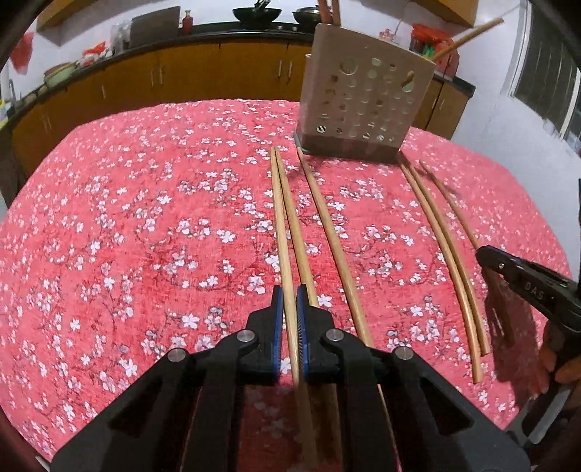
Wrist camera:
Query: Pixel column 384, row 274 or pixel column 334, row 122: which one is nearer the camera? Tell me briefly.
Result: Closer: pixel column 384, row 274
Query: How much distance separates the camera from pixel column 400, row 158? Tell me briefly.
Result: Looks like 10.5 inches.
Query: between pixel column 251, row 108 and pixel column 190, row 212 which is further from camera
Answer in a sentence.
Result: The more distant is pixel column 251, row 108.
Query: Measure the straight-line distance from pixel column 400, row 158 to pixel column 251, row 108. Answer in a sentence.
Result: They're about 9.2 inches apart.
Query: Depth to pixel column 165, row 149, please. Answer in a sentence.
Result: It's roughly 8.5 inches from the lens.
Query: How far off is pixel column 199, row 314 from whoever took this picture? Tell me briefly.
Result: Estimated at 4.6 inches.
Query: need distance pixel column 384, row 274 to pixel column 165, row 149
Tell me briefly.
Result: Around 10.1 inches, point to point.
